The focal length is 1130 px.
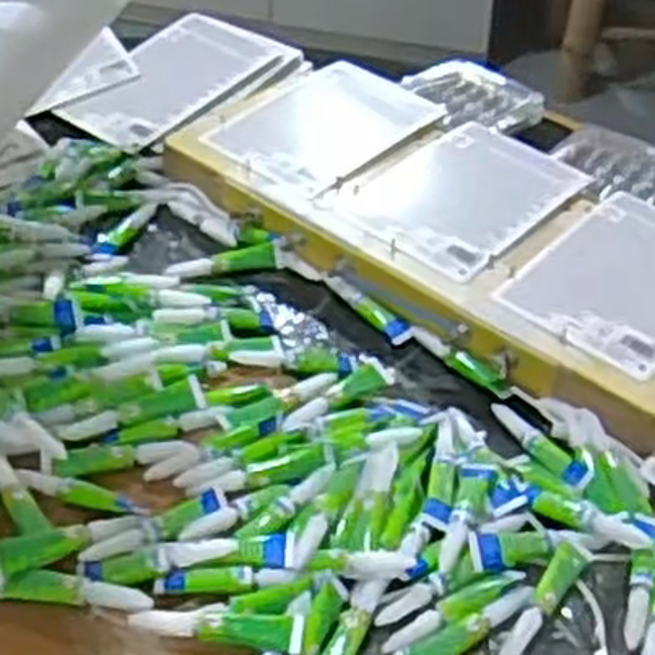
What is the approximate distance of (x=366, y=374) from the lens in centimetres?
70.3

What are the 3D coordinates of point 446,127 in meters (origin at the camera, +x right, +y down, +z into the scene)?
(0.092, -0.155, 0.869)

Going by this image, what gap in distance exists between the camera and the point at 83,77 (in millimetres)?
944

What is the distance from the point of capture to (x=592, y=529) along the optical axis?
0.611 m

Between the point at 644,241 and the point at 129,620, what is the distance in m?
0.424

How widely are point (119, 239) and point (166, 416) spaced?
7.64 inches

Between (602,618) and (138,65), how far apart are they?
0.603m

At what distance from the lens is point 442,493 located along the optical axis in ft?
2.058

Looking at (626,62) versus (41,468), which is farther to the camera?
(626,62)

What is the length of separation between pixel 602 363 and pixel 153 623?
30.4 cm

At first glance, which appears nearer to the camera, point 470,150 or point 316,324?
point 316,324

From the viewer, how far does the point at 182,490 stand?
24.63 inches

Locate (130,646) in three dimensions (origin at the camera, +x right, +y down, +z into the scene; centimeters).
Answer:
(-9.3, 15.1, 55.2)

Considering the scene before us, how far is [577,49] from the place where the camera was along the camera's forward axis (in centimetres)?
248.3

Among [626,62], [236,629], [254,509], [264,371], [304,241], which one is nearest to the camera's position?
[236,629]

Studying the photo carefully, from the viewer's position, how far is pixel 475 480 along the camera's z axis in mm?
630

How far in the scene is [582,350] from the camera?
687mm

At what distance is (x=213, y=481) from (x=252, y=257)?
0.211 meters

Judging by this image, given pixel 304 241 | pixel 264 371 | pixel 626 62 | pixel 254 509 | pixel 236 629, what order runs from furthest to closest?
pixel 626 62, pixel 304 241, pixel 264 371, pixel 254 509, pixel 236 629

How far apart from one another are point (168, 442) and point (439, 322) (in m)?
0.194

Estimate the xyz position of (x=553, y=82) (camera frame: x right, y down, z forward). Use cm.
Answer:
(52.1, -56.6, 255.8)

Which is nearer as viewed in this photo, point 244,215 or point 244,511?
point 244,511

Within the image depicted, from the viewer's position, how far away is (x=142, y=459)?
636 millimetres
